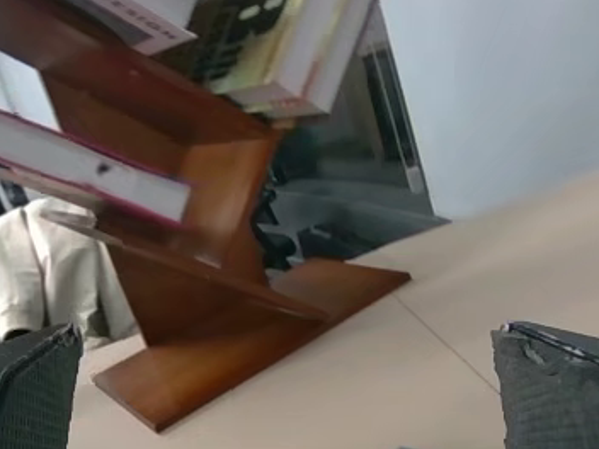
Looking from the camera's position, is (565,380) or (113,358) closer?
(565,380)

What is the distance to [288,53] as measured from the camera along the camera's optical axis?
51.6 cm

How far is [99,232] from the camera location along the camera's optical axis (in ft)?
1.71

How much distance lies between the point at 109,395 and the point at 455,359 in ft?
1.10

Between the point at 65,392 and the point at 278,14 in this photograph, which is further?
the point at 278,14

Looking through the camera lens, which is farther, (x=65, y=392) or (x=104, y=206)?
(x=104, y=206)

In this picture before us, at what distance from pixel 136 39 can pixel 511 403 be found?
0.45 meters

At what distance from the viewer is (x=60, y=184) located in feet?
1.49

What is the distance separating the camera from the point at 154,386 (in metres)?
0.62

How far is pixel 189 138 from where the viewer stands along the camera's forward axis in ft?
2.17

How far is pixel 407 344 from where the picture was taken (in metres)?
0.56

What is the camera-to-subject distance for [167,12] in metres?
0.44

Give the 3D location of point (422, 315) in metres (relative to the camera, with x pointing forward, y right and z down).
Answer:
(0.602, 0.108, 0.081)

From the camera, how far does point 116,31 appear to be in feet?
1.60

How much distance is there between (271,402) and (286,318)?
5.98 inches

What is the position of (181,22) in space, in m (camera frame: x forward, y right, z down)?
(0.450, -0.079, -0.133)

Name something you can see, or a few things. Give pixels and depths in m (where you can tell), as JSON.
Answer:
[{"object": "book", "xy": [79, 160], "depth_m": 0.456}, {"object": "slanted shelf panel", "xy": [196, 257]}]

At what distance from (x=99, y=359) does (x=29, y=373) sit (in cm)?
71.1
